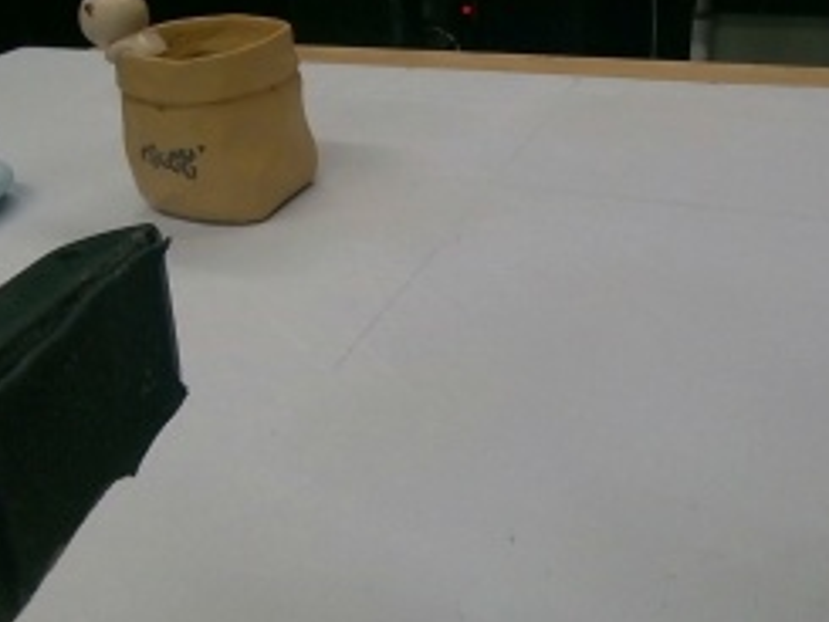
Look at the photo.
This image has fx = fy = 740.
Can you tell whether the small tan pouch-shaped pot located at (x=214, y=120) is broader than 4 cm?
yes

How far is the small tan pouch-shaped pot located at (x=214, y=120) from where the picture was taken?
I'd estimate 30.2 cm.

